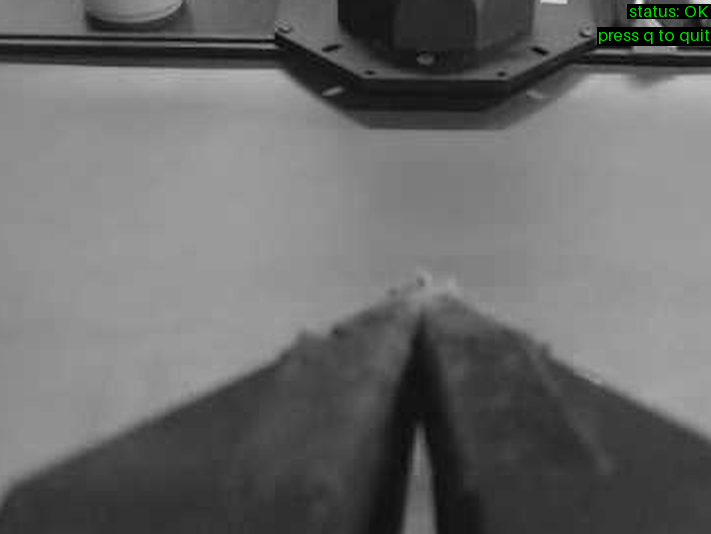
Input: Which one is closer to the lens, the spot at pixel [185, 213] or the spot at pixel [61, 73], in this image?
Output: The spot at pixel [185, 213]
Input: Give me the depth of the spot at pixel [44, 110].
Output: 66.1 cm
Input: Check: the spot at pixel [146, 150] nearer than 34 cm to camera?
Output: No
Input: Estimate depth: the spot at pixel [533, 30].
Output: 69.2 cm
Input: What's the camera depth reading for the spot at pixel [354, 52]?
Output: 66.2 cm
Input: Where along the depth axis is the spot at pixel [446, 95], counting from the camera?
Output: 64.6 cm
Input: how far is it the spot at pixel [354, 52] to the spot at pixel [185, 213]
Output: 14.5 cm
